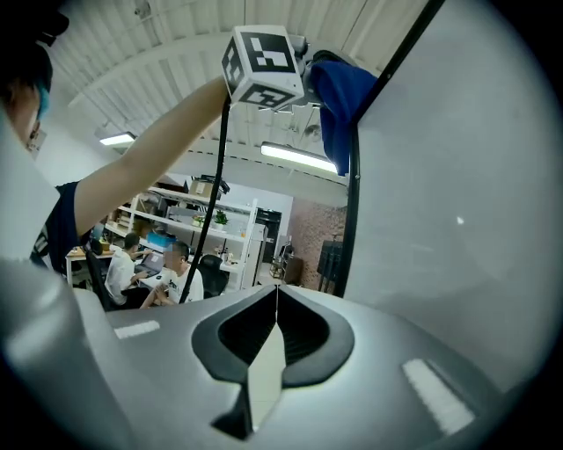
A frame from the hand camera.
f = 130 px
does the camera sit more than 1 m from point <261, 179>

yes

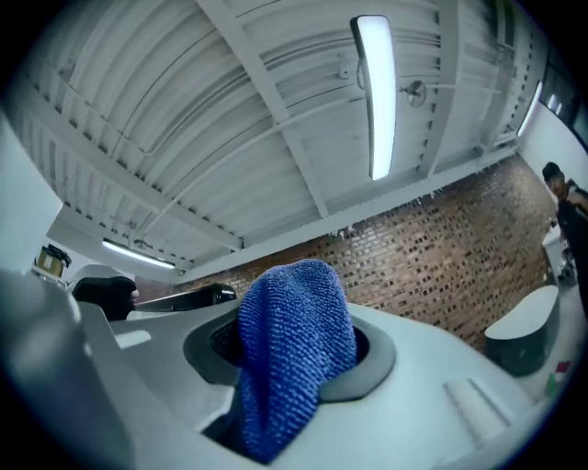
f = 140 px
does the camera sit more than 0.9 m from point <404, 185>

yes

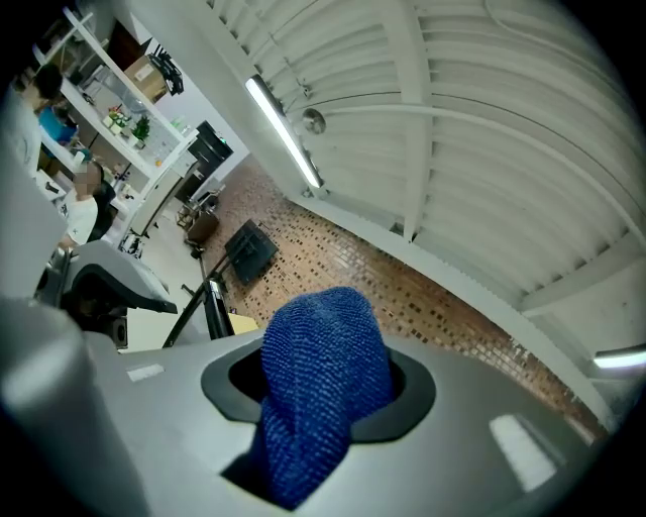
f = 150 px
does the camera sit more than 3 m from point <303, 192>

no

